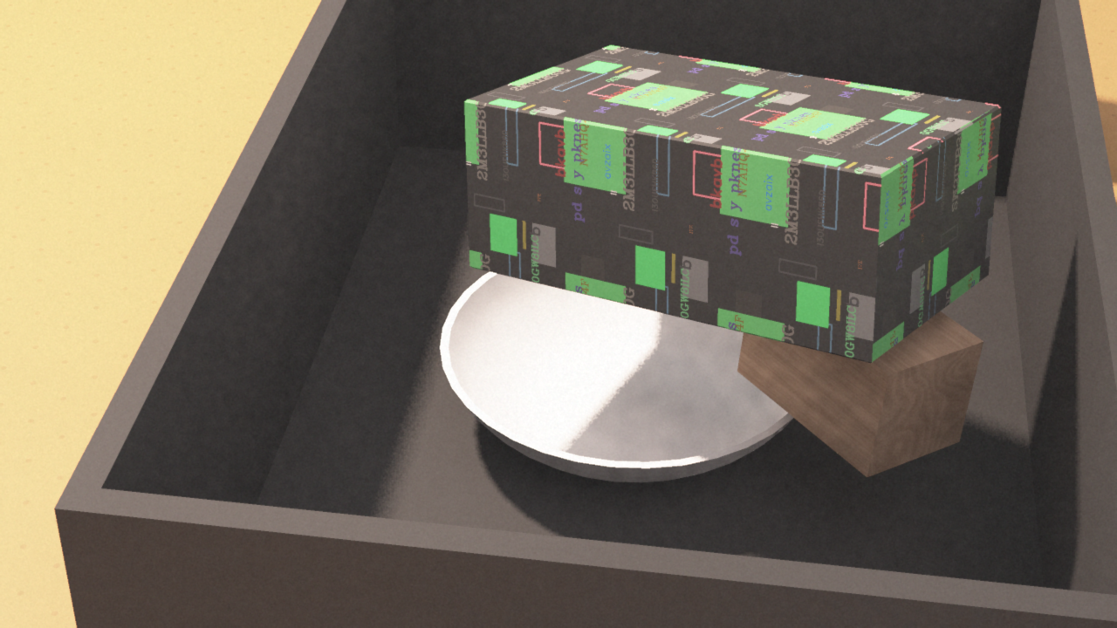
Q1. How far does the box at [735, 195] lie from the point of view of this shot?
A1. About 61.0 centimetres.

Q2. Camera-to-bowl at [602, 383] range?
A2. About 74.6 centimetres.

Q3. Quick one: how much further out is point [433, 385] than point [249, 549]?
A3. About 23.6 centimetres.

Q4. How far does the camera sit from point [341, 111]?
A4. About 77.0 centimetres.

Q5. depth of point [406, 472]
A5. About 70.7 centimetres.

Q6. What distance is there between point [433, 385] and the box at [735, 195]?
A6. About 18.7 centimetres.

Q7. Tell me how far it is between point [1040, 50] and the bowl at [602, 383].
A7. About 23.5 centimetres.

